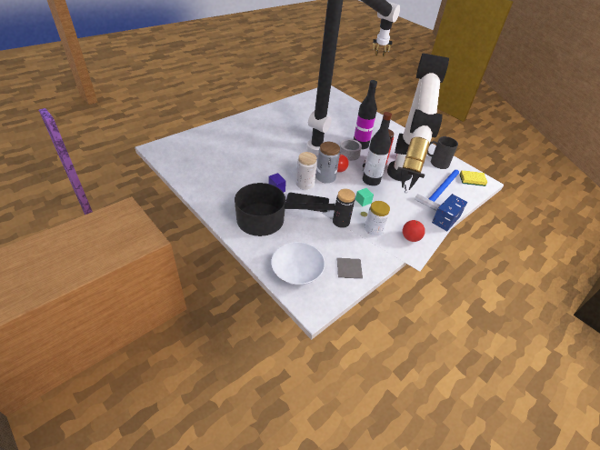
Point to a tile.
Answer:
(349, 268)

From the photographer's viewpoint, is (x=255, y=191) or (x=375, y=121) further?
(x=375, y=121)

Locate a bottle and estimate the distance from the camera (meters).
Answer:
[366,117], 1.620 meters

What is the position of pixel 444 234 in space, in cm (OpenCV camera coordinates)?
(52.3, 3.3, 138.5)

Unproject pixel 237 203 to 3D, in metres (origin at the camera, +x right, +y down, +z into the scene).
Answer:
(-0.213, -0.076, 1.349)

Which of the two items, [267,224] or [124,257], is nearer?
[267,224]

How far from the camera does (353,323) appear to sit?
208.6 centimetres

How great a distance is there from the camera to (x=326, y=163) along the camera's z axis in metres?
1.469

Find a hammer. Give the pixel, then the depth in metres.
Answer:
(437, 193), 1.508 metres

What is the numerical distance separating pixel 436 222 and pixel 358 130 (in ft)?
1.790

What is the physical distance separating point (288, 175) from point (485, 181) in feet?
2.689

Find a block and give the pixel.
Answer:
(364, 196)

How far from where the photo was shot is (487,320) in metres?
2.147

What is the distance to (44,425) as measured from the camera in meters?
1.670

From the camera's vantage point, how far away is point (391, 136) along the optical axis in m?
1.545

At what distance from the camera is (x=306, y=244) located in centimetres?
125.1

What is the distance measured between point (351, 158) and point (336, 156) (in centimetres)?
21.8

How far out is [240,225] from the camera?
4.341ft

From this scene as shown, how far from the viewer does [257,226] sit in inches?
50.68

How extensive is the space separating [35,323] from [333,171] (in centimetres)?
124.6

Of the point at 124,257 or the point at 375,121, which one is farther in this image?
the point at 375,121
